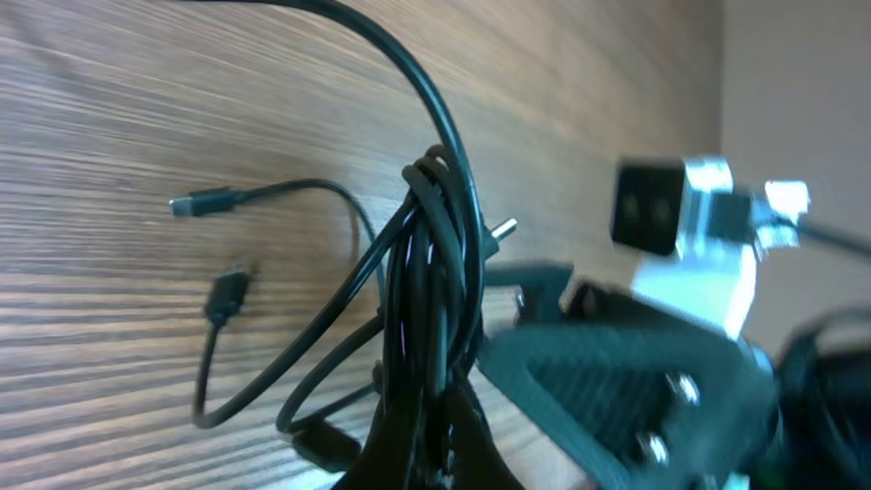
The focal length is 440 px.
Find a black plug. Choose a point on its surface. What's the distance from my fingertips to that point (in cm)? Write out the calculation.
Where the fingertips would meet: pixel (431, 402), depth ~ 9.5 cm
Black plug: pixel (225, 301), depth ~ 18.9 cm
Forward = object depth - fingertip depth = 18.9 - 9.5 = 9.4 cm
Right of the fingertips ~ -9.0 cm
Down from the fingertips ~ -1.0 cm
Total distance = sqrt(forward**2 + right**2 + down**2) = sqrt(9.4**2 + (-9.0)**2 + (-1.0)**2) = 13.1 cm
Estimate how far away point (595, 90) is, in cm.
43.1
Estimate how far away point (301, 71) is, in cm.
21.2
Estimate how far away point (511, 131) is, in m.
0.334
